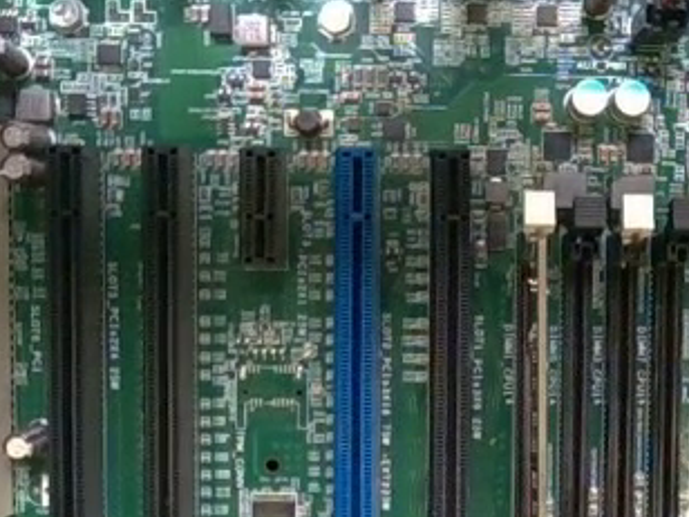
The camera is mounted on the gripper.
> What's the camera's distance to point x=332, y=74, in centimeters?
20.6 cm
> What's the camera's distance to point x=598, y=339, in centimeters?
19.5 cm
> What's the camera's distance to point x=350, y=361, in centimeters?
19.3 cm
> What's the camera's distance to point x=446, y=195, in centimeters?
19.4 cm
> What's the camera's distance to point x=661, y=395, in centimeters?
19.1 cm
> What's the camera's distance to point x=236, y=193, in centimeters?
20.6 cm
